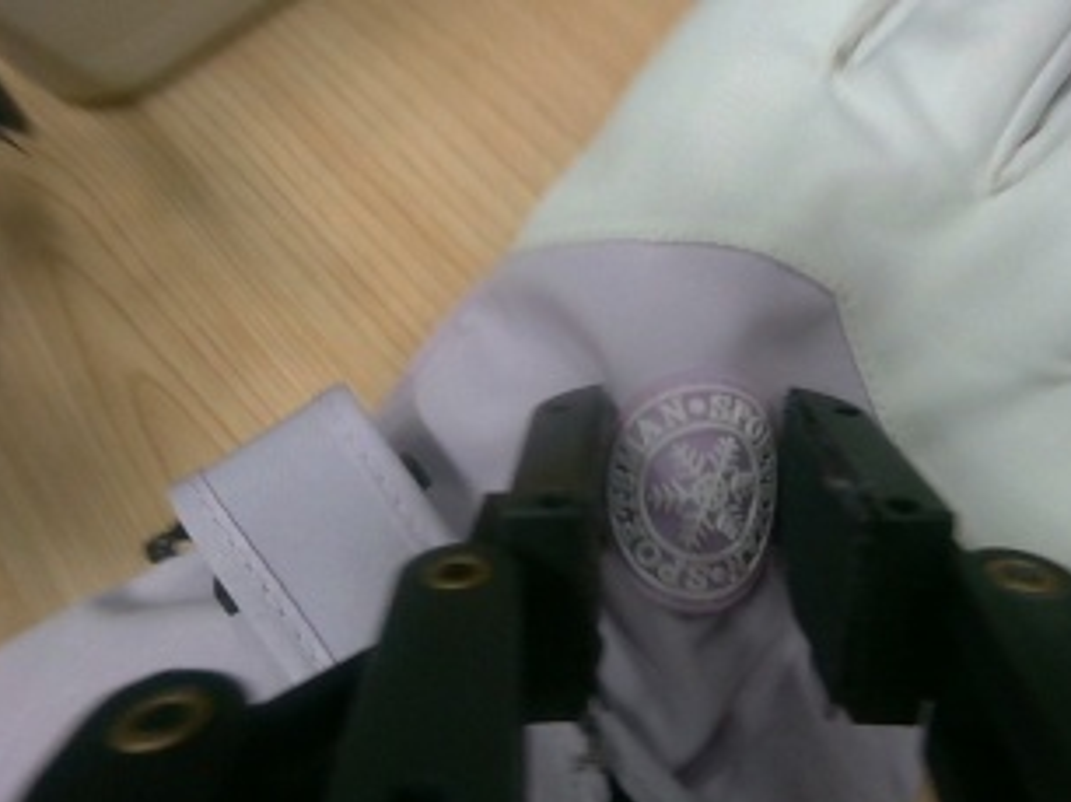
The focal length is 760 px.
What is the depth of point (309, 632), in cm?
8.2
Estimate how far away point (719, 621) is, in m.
0.098
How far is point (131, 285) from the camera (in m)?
0.200
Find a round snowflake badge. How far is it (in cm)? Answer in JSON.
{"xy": [694, 485], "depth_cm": 9.5}
